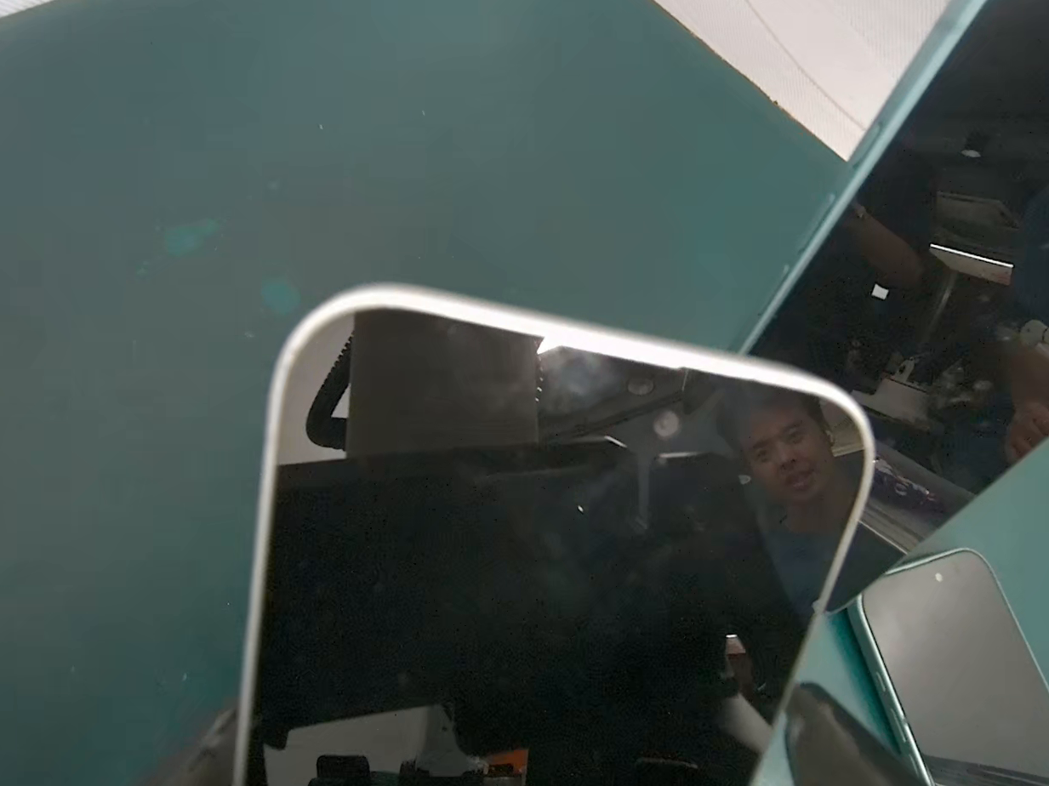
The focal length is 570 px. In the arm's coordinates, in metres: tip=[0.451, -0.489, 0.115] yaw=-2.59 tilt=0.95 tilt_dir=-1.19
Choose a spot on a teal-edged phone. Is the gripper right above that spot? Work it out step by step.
Teal-edged phone: at (1044, 173)
Spot straight below the gripper: (526, 722)
Gap right in the image ≈ 0.070 m
Gap up in the image ≈ 0.073 m
Image right, in the arm's axes = (cos(yaw), sin(yaw)) = (cos(-2.59), sin(-2.59)) = (-0.852, -0.524)
Image up, in the arm's axes = (-sin(yaw), cos(yaw)) = (0.524, -0.852)
Move = gap right * image right + gap up * image up = 0.070 * (-0.852, -0.524) + 0.073 * (0.524, -0.852) = (-0.021, -0.099) m
Goal = tip + move = (0.451, -0.489) + (-0.021, -0.099) = (0.430, -0.588) m
Distance to move = sqrt((-0.021)^2 + (-0.099)^2) = 0.101 m
Lined up (within 0.02 m)? 0.101 >= 0.02, so no
